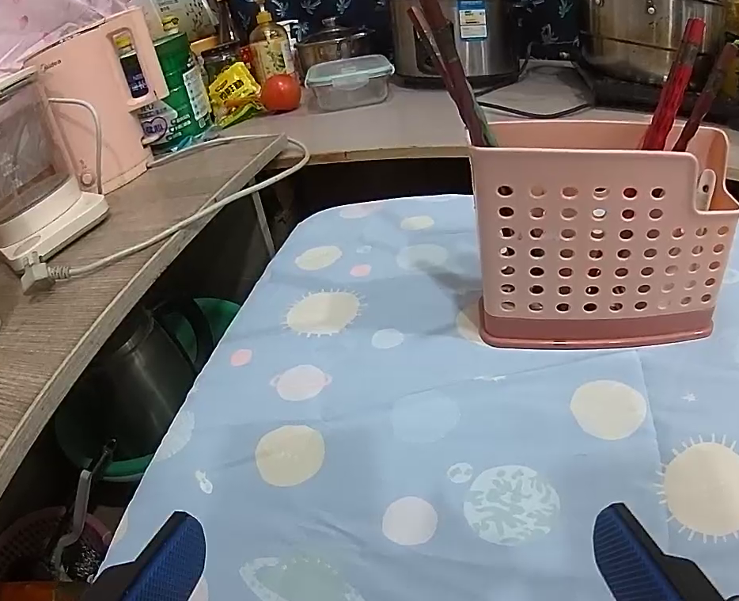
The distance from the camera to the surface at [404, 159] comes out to 628 millimeters.
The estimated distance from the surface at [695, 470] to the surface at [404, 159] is 514 millimeters.
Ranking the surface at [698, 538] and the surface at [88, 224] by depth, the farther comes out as the surface at [88, 224].
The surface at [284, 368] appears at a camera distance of 356 millimeters.
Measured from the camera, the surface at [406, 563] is 220 millimeters away.
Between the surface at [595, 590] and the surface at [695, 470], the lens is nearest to the surface at [595, 590].
